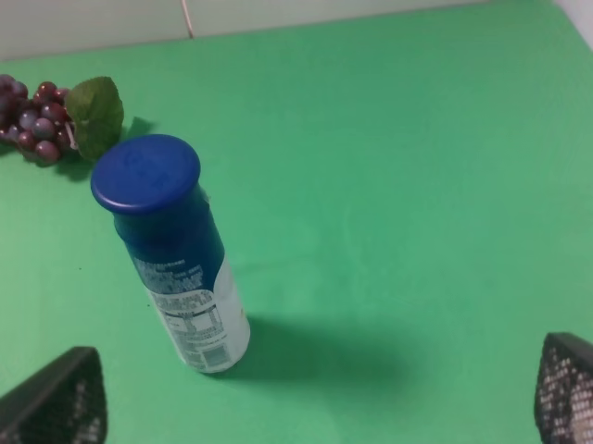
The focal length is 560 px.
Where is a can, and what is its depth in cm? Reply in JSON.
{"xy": [145, 179], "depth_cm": 25.9}
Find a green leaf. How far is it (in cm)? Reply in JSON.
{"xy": [94, 102], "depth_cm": 49.0}
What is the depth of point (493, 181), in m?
0.483
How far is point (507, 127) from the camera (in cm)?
52.3
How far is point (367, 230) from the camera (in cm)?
46.1
